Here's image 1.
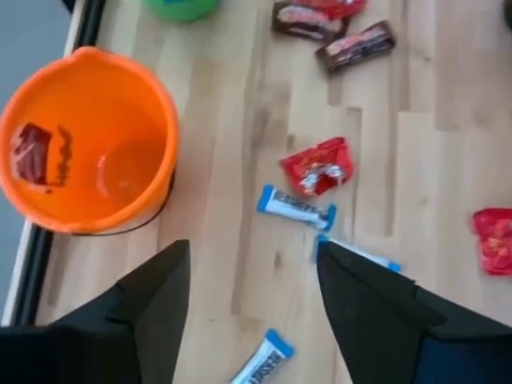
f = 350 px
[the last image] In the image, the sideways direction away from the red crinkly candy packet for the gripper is left.
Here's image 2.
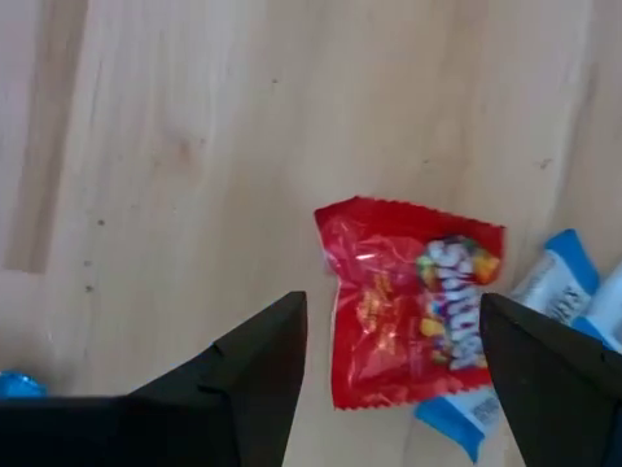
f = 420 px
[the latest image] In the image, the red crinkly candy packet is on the right.
